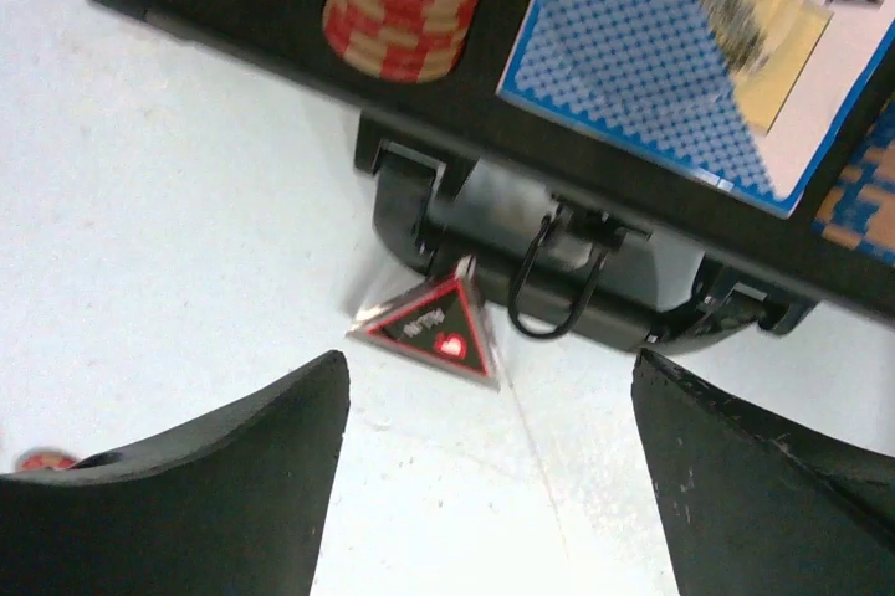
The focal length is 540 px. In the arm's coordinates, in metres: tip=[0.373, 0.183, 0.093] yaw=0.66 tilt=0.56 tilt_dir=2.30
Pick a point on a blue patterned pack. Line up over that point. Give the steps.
Blue patterned pack: pixel (620, 68)
Spot straight below the gripper: (497, 296)
Gap right in the image ≈ 0.033 m
Gap up in the image ≈ 0.077 m
Image right, in the arm's axes = (cos(yaw), sin(yaw)) = (cos(0.66), sin(0.66)) = (0.790, 0.613)
Image up, in the arm's axes = (-sin(yaw), cos(yaw)) = (-0.613, 0.790)
Move = gap right * image right + gap up * image up = 0.033 * (0.790, 0.613) + 0.077 * (-0.613, 0.790) = (-0.021, 0.081) m
New position = tip + move = (0.373, 0.183) + (-0.021, 0.081) = (0.352, 0.264) m
Distance to move = sqrt((-0.021)^2 + 0.081^2) = 0.084 m
Lined up before moving (within 0.02 m)? 0.084 >= 0.02, so no
